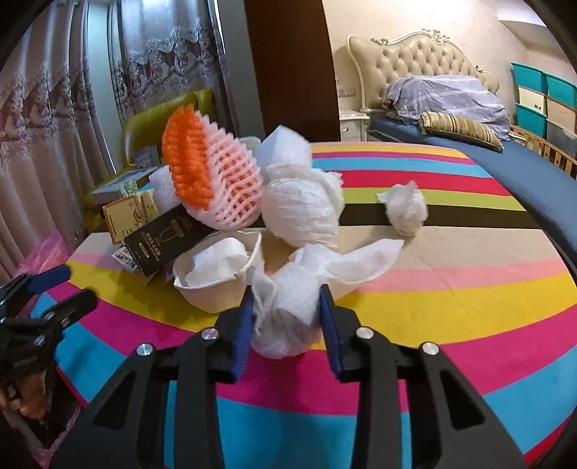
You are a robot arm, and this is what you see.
**How far away does the crumpled white tissue at pixel [292, 307] sit from the point where this was shot? (Unit: centimetres) Spell it out.**
Eleven centimetres.

**What's the camera depth reading for the striped tablecloth at pixel [450, 288]? (Unit: centimetres) Spell it out.**
Fourteen centimetres.

**The paper cup at pixel [220, 284] — depth? (Unit: centimetres) Spell it out.**
Fourteen centimetres.

**What's the camera depth reading for point [159, 137]? (Unit: centimetres) Spell it out.**
One hundred thirty-one centimetres.

**What's the straight distance from the paper cup at pixel [220, 284] over to the striped tablecloth at pixel [450, 288]? (Unit: centimetres) Spell it out.**
Eighteen centimetres.

**Please tell me whether point [279, 153] or point [416, 293] is farther from the camera.**
Point [279, 153].

**Find the depth of point [153, 152]. (Unit: centimetres) Spell it out.**
One hundred twenty-two centimetres.

